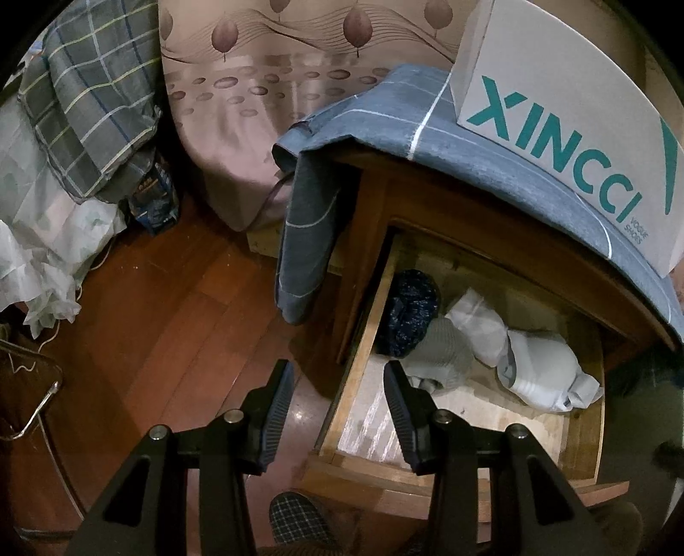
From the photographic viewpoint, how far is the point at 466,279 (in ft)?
1.14

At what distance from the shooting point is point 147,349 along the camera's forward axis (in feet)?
1.62

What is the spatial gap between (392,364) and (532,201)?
102mm

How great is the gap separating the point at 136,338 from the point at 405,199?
656mm

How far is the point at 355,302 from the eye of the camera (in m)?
0.31

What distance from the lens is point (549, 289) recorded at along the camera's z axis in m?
0.18

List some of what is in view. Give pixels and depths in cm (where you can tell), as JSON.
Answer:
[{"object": "blue cloth", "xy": [385, 107], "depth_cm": 12.6}, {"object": "pale grey-white roll", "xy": [541, 372], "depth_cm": 21.9}, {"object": "shoe box", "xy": [556, 86]}]

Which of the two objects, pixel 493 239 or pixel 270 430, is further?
pixel 493 239

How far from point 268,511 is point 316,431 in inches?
7.84

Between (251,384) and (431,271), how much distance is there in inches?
15.67

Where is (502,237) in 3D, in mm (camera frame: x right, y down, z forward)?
(122, -42, 164)

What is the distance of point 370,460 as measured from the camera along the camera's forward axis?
22.1 cm

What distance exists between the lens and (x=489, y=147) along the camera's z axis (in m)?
0.12

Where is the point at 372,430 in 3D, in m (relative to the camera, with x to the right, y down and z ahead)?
(0.035, 0.138, 0.242)

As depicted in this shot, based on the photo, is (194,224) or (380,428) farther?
(194,224)

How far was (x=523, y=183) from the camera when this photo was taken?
0.09 metres

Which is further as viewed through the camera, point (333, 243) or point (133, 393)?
point (133, 393)

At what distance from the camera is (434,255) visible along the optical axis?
0.35m
